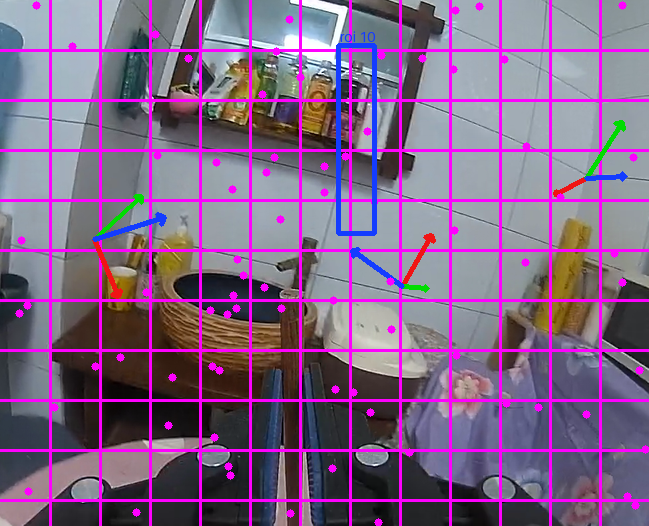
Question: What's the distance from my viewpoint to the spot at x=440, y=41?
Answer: The spot at x=440, y=41 is at a depth of 1128 mm.

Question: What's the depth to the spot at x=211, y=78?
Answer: The spot at x=211, y=78 is at a depth of 1098 mm.

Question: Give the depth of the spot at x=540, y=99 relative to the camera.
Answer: From the lens, the spot at x=540, y=99 is about 1199 mm away.

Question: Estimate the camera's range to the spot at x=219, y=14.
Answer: Looking through the camera, the spot at x=219, y=14 is about 1054 mm away.

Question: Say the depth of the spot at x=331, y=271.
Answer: The spot at x=331, y=271 has a depth from the camera of 1250 mm.

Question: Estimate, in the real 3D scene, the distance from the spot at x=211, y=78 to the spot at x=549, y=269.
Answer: Taking depth into account, the spot at x=211, y=78 and the spot at x=549, y=269 are 1307 mm apart.

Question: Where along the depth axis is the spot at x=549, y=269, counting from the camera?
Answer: The distance between the lens and the spot at x=549, y=269 is 1336 mm.

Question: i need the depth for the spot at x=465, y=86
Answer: Looking through the camera, the spot at x=465, y=86 is about 1167 mm away.

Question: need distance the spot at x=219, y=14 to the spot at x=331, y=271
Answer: Going straight from the spot at x=219, y=14 to the spot at x=331, y=271 covers 877 mm.

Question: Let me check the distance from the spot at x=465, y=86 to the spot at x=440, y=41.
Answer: The segment joining the spot at x=465, y=86 and the spot at x=440, y=41 has a length of 164 mm.

